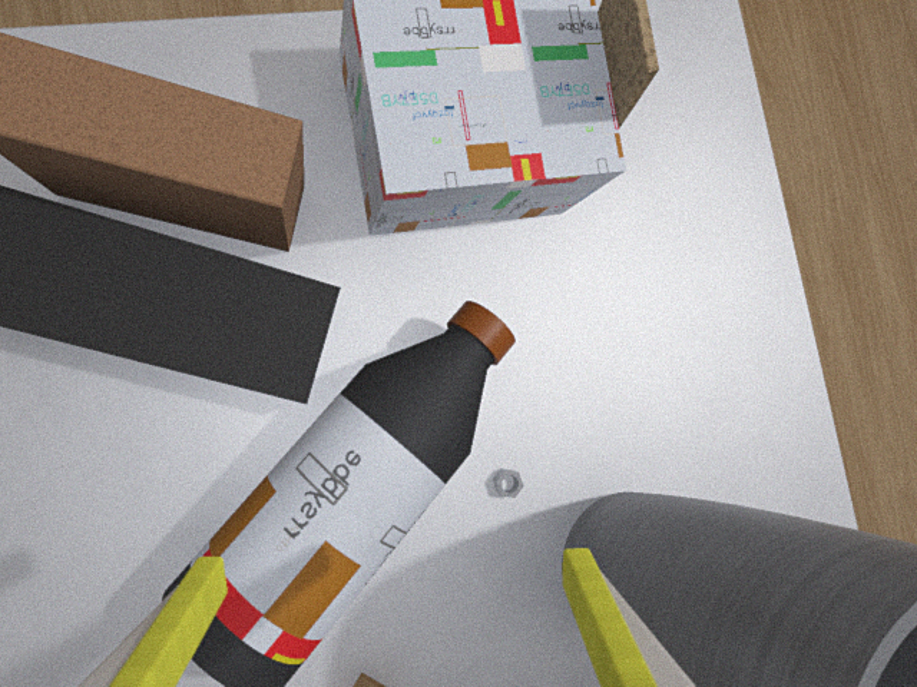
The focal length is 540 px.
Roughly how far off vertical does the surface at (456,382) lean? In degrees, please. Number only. 63
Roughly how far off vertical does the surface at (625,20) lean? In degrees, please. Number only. 17
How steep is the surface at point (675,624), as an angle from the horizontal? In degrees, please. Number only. 87
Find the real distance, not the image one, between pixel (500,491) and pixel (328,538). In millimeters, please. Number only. 101
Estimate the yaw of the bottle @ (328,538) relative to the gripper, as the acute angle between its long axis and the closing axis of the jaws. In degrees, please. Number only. 48
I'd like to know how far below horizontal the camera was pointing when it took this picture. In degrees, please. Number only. 74
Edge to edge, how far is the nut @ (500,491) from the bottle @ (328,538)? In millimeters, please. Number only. 33
